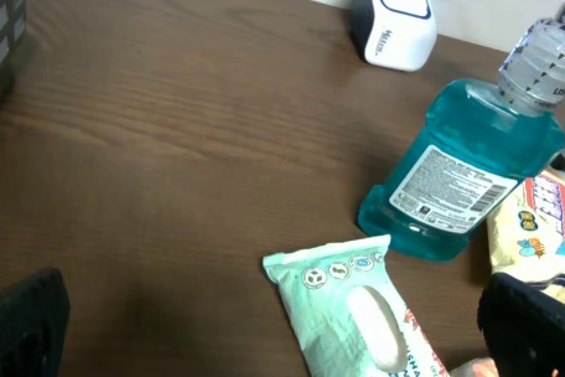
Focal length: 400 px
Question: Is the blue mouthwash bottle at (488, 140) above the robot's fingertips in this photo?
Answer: yes

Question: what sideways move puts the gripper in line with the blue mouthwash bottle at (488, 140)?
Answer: 11.4 cm right

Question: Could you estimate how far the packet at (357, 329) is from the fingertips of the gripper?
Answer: 13.0 cm

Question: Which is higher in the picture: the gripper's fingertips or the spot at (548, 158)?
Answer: the spot at (548, 158)

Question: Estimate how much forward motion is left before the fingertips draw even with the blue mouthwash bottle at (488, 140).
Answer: 13.2 cm

